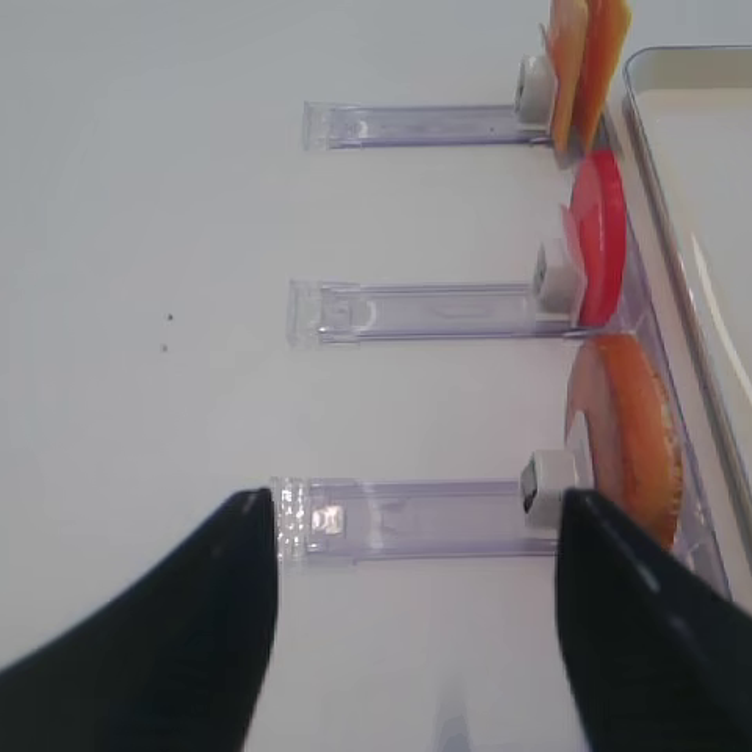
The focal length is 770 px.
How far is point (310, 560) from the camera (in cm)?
32.0
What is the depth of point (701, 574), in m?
0.316
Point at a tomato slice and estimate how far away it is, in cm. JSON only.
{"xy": [596, 199], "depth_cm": 34.0}
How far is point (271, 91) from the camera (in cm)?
51.0
